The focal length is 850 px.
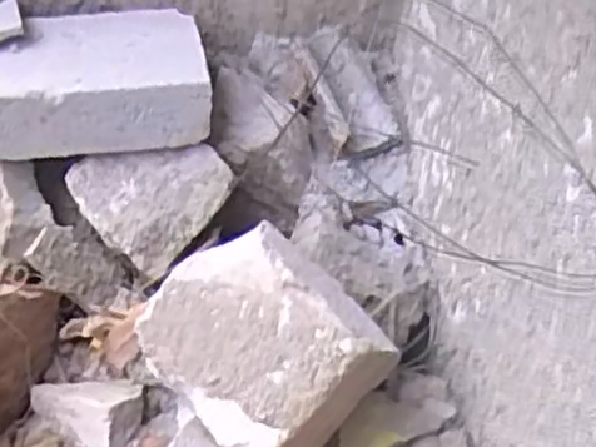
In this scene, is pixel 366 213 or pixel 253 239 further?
pixel 366 213

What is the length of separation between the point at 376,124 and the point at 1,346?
0.453m

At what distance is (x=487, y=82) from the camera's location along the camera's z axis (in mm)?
734

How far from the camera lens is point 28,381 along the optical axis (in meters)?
0.798

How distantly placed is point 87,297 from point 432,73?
1.365ft

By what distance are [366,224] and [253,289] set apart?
25.9 cm

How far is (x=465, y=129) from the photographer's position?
2.539ft

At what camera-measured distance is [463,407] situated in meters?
0.761

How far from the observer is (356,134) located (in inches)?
36.27

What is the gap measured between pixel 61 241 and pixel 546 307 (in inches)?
18.16

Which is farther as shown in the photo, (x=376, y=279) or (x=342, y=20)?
(x=342, y=20)

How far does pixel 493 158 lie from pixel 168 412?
1.206 feet

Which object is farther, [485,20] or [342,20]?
[342,20]

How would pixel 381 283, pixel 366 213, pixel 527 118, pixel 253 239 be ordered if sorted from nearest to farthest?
pixel 527 118, pixel 253 239, pixel 381 283, pixel 366 213

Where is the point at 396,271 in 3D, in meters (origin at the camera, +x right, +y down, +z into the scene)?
(0.096, 0.047, 0.854)

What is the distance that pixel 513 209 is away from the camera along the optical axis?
0.677m

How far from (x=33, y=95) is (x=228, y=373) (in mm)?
319

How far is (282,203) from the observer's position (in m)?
0.921

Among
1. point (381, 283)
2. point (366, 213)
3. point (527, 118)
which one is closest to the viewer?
point (527, 118)

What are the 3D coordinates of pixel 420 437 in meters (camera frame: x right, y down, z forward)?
(0.108, 0.191, 0.771)

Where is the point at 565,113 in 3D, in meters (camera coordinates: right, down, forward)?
(0.176, -0.073, 0.579)

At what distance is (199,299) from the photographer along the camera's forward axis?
73.3 centimetres

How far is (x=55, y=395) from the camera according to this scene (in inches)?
30.08
